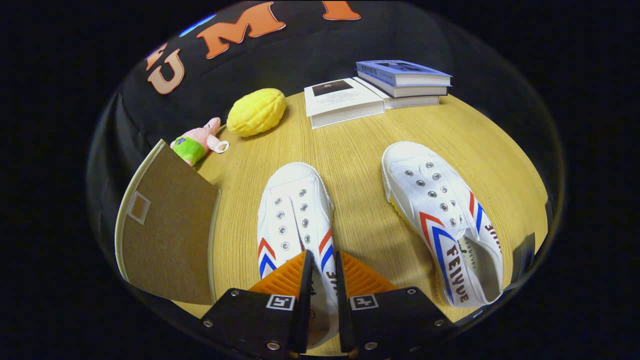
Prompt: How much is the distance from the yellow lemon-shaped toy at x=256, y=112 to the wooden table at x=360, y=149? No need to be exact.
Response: 26 cm

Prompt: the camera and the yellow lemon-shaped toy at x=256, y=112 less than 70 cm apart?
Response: Yes

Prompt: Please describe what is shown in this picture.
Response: A fisheye view shows a gripper with orange fingers over a wooden surface holding a pair of white shoes, several books, a yellow plush object, a pink and green toy and a brown panel, with orange letters on a dark background behind.

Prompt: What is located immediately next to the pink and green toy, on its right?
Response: The yellow plush object is immediately to the right of the pink and green toy.

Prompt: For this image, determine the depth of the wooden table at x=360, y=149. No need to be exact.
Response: 26 cm

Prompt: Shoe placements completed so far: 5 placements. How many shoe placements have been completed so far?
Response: 5 placements

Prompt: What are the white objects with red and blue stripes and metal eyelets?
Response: A pair of shoes

